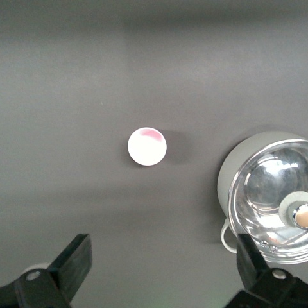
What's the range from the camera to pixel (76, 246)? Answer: 5.4 inches
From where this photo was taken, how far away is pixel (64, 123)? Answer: 23.4 inches
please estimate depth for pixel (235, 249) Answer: 20.3 inches
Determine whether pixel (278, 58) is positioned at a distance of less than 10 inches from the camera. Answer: no
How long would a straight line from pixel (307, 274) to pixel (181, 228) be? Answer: 13.8 inches
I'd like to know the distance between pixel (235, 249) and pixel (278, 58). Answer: 17.0 inches
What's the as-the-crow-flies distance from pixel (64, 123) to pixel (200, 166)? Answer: 13.1 inches
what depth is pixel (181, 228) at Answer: 24.2 inches
